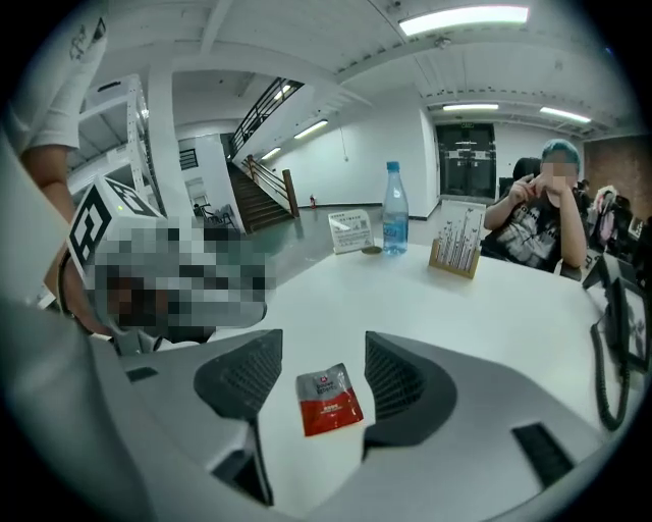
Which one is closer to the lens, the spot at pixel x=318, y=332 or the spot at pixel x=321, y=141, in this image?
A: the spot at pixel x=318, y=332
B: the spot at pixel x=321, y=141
A
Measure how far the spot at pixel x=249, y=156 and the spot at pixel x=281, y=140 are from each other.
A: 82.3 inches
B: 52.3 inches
B
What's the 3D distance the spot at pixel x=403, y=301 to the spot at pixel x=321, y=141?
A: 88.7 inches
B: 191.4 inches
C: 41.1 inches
B
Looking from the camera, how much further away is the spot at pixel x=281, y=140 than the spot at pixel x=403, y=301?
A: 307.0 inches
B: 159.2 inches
B
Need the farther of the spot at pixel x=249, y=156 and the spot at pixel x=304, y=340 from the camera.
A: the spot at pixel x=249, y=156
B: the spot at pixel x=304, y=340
A
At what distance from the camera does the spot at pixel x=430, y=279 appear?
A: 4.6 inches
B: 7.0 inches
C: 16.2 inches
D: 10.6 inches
D
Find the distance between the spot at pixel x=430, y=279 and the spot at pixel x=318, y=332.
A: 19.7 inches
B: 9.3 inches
B
